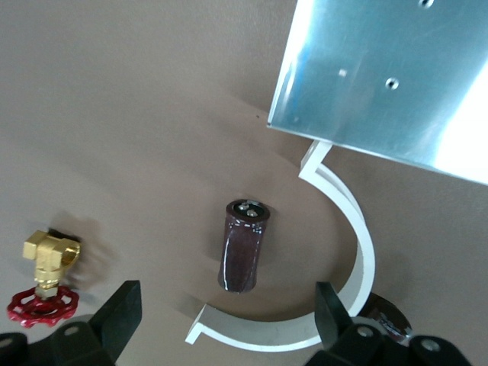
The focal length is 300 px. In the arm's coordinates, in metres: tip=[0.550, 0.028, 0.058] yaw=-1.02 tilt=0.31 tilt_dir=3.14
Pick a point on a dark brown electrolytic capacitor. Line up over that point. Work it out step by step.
Dark brown electrolytic capacitor: pixel (244, 245)
Going straight down, the gripper lands at: (240, 258)
Offset right in the picture ≈ 0.003 m
Offset up in the picture ≈ 0.010 m
Picture right, in the arm's axes = (cos(yaw), sin(yaw)) = (cos(-1.02), sin(-1.02)) = (0.523, -0.852)
Picture up, in the arm's axes = (-sin(yaw), cos(yaw)) = (0.852, 0.523)
Move = offset right · picture right + offset up · picture up = 0.003 · (0.523, -0.852) + 0.010 · (0.852, 0.523) = (0.010, 0.003) m
Goal = tip + move = (0.550, 0.028) + (0.010, 0.003) = (0.560, 0.031) m
Length of the move = √(0.010² + 0.003²) = 0.010 m
Lined up already (within 0.02 m)? 0.010 < 0.02, so yes
